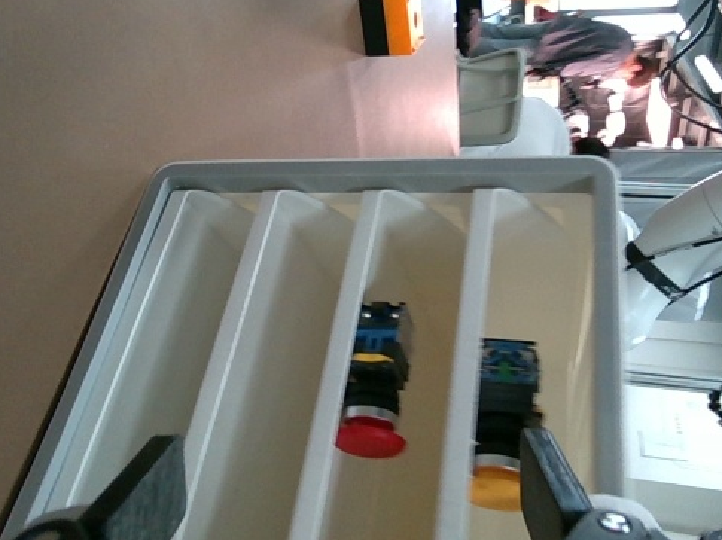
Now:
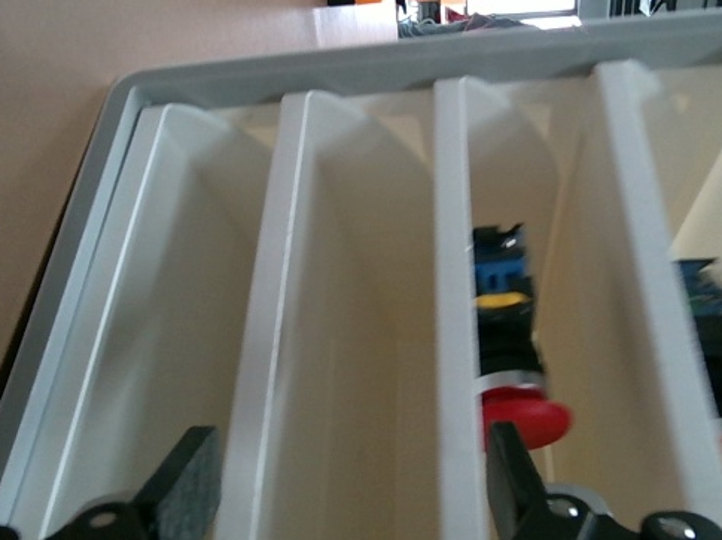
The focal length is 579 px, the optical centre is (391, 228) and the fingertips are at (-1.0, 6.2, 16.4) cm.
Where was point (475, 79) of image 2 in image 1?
[393, 191]
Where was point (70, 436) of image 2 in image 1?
[96, 431]
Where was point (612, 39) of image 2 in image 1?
[487, 172]
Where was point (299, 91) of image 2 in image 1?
[274, 189]
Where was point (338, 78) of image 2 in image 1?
[303, 181]
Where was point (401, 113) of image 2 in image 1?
[350, 204]
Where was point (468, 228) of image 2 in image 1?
[359, 305]
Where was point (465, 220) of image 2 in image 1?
[358, 300]
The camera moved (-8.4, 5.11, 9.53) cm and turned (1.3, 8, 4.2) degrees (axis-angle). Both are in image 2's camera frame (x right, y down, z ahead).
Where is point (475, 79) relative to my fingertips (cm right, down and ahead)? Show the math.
In image 1: (393, 191)
Lens distortion: small
Corrected for the turn = (393, 191) rotated by (-1.3, -8, -4.2) degrees = (310, 207)
Disparity in x = 310 - 475 = -165 px
Pixels from centre = 310 - 391 = -81 px
Depth = (focal length · move right - pixels from centre · move ahead) / disparity = (579 · (-8.4) - (-81) · 9.53) / (-165) = (-4863.6 - (-771.93)) / (-165) = -4091.67 / (-165) = 24.8 cm
Right of the camera = (x - centre x) · depth / focal length = (475 - 391) · 24.8 / 579 = 3.6 cm
Down from the camera = (y - centre y) · depth / focal length = (79 - 228) · 24.8 / 579 = -6.4 cm
From the fingertips = (right, down, depth) - fingertips = (3.6, -6.4, 24.8) - (-1.0, 6.2, 16.4) = (4.6, -12.6, 8.4) cm
Between the fingers? no
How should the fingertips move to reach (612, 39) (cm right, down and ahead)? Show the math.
In image 1: (487, 172)
Lens distortion: small
Corrected for the turn = (487, 172) rotated by (-1.3, -8, -4.2) degrees = (401, 182)
Disparity in x = 401 - 612 = -211 px
Pixels from centre = 401 - 391 = 10 px
Depth = (focal length · move right - pixels from centre · move ahead) / disparity = (579 · (-8.4) - 10 · 9.53) / (-211) = (-4863.6 - 95.3) / (-211) = -4958.9 / (-211) = 23.5 cm
Right of the camera = (x - centre x) · depth / focal length = (612 - 391) · 23.5 / 579 = 9.0 cm
Down from the camera = (y - centre y) · depth / focal length = (39 - 228) · 23.5 / 579 = -7.7 cm
From the fingertips = (right, down, depth) - fingertips = (9.0, -7.7, 23.5) - (-1.0, 6.2, 16.4) = (10.0, -13.9, 7.1) cm
Between the fingers? no
